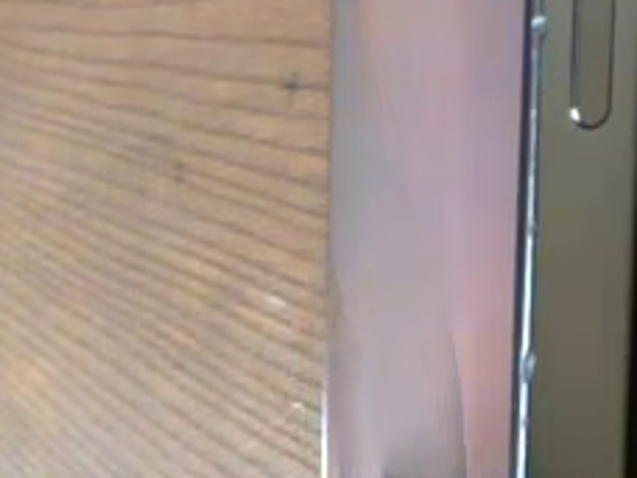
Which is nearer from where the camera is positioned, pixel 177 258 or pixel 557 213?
pixel 557 213

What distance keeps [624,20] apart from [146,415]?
150mm

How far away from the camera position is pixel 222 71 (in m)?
0.164

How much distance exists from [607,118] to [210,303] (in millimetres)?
117

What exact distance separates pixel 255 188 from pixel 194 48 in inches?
1.26

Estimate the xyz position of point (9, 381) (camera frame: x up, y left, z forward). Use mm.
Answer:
(-37, 79, 249)

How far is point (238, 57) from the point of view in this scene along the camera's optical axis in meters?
0.160

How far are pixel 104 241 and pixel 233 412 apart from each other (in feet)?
0.186

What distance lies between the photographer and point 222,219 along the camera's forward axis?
0.166m

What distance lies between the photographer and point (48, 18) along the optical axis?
0.222 m

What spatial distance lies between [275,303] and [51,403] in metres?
0.099

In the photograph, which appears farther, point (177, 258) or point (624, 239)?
point (177, 258)

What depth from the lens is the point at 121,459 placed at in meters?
0.201

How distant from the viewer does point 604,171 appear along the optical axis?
0.061 m

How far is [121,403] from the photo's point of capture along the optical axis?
200 mm

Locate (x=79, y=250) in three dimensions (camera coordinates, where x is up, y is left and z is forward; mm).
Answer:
(-3, 52, 213)

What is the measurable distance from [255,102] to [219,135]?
13mm

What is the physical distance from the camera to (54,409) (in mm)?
227

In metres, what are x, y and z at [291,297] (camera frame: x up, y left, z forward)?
(-0.010, 0.004, 0.149)

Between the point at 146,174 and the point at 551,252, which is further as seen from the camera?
the point at 146,174

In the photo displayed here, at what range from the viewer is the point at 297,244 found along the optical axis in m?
0.147
